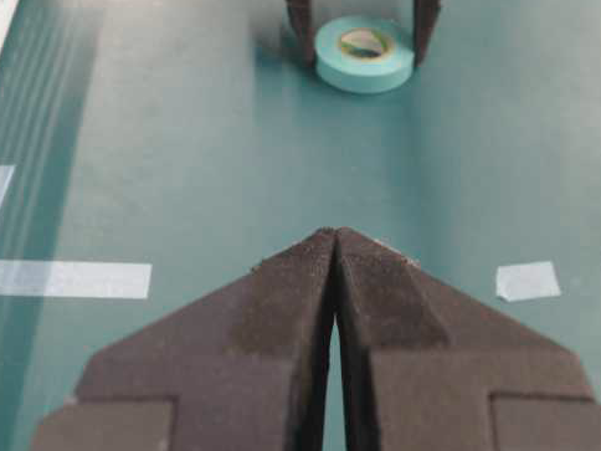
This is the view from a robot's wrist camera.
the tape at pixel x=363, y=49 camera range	16.5 in
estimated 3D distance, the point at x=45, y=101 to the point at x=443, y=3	9.2 in
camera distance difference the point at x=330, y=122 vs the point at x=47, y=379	3.9 in
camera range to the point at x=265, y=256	13.1 in
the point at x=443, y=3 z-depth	18.2 in
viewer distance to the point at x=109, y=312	12.2 in
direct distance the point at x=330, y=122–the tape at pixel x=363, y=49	2.2 in
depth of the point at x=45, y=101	15.3 in
